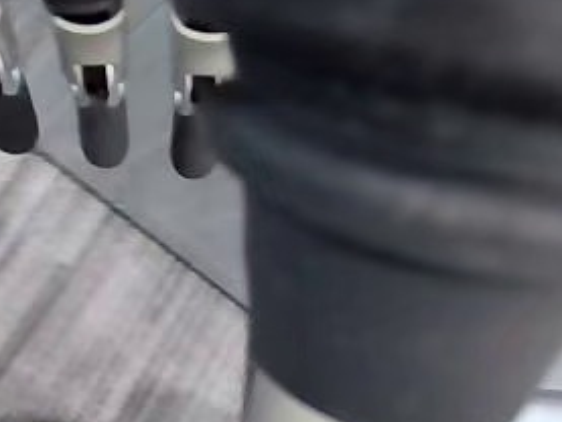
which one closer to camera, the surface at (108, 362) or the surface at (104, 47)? Depth-wise, of the surface at (108, 362) and the surface at (104, 47), the nearer is the surface at (104, 47).
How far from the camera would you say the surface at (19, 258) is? The photo places the surface at (19, 258) at a depth of 0.554m.
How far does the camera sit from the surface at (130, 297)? The surface at (130, 297) sits 0.621m from the camera.
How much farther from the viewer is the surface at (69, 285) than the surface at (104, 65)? Compared with the surface at (104, 65), the surface at (69, 285) is farther from the lens by 0.453m.
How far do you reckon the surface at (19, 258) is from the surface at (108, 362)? Straight-line distance, the surface at (19, 258) to the surface at (108, 362): 0.138m.
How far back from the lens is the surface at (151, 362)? Measured from the camera, the surface at (151, 362) is 0.623m away.
